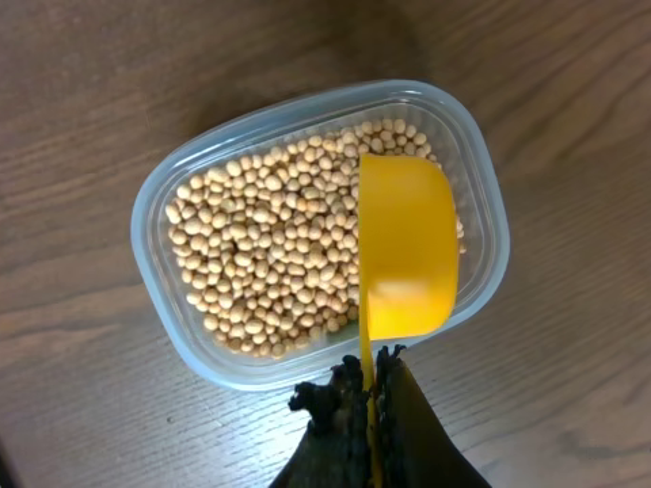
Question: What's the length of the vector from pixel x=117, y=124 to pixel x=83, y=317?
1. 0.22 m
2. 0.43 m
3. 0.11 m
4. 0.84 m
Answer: 3

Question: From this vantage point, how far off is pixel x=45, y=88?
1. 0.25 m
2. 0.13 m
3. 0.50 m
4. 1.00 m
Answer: 1

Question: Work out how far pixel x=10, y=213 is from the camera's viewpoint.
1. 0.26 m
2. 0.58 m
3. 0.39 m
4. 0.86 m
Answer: 1

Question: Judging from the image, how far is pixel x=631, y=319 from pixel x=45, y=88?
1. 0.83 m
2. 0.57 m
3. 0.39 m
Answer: 3

